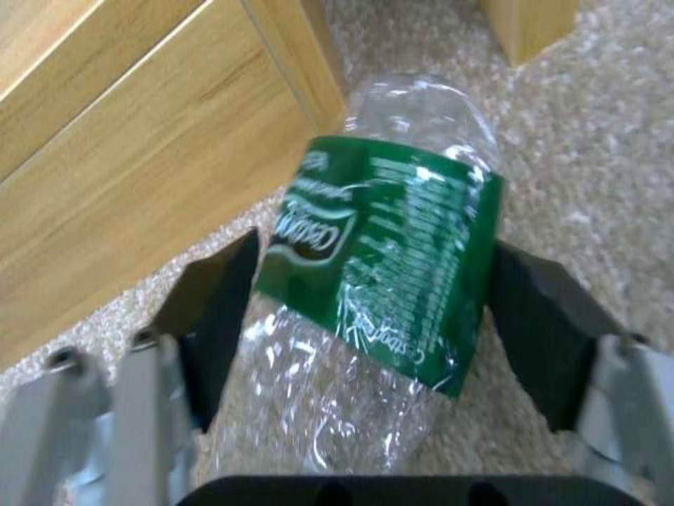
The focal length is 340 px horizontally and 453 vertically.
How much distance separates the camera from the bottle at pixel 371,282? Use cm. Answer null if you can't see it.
9.8 centimetres.
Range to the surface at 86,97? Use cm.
11.6 centimetres.
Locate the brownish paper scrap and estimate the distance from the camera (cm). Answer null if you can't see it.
null
